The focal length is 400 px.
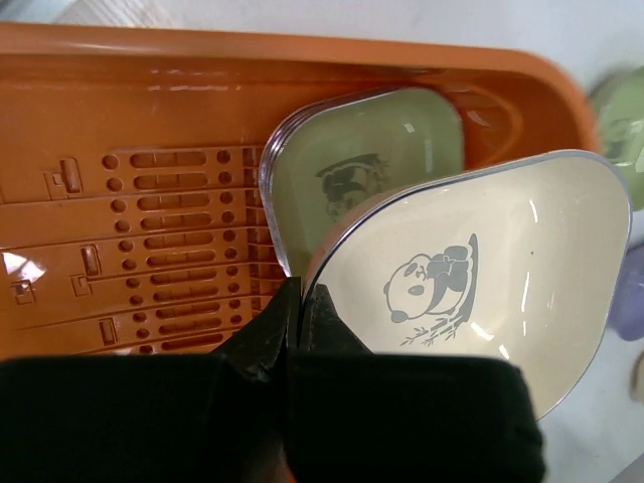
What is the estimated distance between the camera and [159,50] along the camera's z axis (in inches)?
4.97

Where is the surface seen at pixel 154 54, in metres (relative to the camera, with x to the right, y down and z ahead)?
(-0.054, -0.062, 0.127)

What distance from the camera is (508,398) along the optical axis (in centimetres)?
3.2

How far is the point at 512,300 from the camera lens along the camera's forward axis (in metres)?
0.206

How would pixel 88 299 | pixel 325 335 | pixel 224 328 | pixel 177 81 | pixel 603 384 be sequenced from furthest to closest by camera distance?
pixel 603 384
pixel 224 328
pixel 88 299
pixel 177 81
pixel 325 335

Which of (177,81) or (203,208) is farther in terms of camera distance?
(203,208)

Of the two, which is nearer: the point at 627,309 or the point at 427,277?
the point at 427,277

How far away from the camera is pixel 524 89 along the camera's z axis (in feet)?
0.628

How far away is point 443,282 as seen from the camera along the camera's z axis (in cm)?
18.7

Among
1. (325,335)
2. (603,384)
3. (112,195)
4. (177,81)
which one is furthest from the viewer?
(603,384)

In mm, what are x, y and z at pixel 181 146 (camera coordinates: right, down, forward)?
(-99, -69, 277)

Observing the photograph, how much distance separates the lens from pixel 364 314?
17.4 cm

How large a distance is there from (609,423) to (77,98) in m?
0.882

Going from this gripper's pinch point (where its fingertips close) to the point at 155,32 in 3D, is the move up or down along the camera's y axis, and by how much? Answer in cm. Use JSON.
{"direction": "up", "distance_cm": 8.5}

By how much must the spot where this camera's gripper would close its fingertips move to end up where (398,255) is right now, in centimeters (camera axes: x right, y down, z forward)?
(3.9, -1.2, 2.1)

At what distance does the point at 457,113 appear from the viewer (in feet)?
0.850

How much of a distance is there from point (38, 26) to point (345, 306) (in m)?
0.139

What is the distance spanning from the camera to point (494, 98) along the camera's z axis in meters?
0.221

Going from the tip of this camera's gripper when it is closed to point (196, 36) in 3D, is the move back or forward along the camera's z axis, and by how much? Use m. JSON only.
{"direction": "back", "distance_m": 0.021}

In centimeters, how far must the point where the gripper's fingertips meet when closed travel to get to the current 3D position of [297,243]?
10.9

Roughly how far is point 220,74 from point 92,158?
103 mm

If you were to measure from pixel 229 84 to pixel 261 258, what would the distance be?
5.34 inches

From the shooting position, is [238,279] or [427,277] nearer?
[427,277]

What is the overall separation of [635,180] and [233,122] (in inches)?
18.08

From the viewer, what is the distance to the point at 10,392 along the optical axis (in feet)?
0.104

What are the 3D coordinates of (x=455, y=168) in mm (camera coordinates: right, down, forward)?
(92, -53, 271)

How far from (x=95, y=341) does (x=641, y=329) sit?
67.8cm
